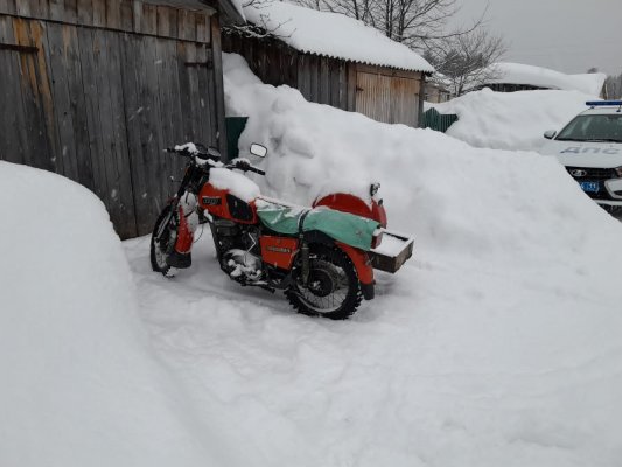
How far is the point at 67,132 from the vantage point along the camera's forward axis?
16.6 ft

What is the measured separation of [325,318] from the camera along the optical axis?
13.4 feet

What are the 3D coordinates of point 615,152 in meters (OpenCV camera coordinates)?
(4.76, -1.27, 7.59)

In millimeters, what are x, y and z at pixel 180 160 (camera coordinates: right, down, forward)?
(-1790, -997, 6635)

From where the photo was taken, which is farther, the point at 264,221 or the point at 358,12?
the point at 358,12

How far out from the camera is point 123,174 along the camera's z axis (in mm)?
5767

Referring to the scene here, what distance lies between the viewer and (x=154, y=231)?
4826mm

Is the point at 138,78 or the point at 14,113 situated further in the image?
the point at 138,78

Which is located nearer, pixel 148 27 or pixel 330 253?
pixel 330 253

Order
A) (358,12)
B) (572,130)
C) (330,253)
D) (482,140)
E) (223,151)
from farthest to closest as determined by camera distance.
(358,12), (482,140), (572,130), (223,151), (330,253)

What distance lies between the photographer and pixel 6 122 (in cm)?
452

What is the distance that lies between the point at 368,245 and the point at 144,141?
3559 mm

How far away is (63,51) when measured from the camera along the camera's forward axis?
16.3ft

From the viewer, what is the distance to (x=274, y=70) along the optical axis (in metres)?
10.0

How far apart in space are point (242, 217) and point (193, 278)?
39.0 inches

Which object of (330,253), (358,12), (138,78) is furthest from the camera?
(358,12)

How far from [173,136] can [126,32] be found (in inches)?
53.0

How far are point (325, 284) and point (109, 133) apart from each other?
3.23 m

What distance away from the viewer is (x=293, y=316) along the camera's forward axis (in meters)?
4.05

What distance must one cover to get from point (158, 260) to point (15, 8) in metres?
2.67

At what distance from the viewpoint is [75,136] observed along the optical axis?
5.15 metres

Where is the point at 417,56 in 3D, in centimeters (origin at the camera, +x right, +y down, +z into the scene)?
(330, -550, 1509)

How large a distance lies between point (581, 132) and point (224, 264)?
7.49m
